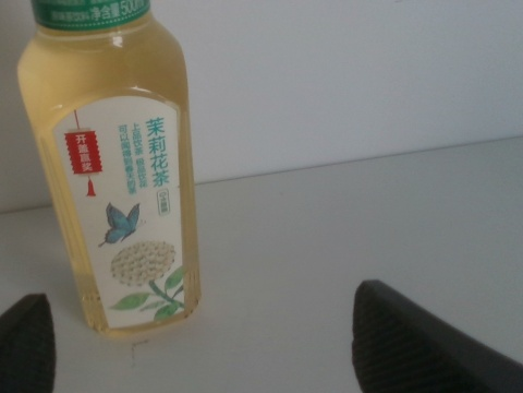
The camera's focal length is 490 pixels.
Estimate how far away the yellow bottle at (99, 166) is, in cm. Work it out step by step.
Real size ≈ 6.3 cm
Endpoints: (45, 170), (191, 160)
Size in the image = √((191 − 45)² + (170 − 160)²) = 146 px
Depth = focal length × real size / size in the image = 490 × 6.3 / 146 = 21.1 cm
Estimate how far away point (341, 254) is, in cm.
29.4
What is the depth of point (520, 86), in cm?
34.9
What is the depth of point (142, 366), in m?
0.242
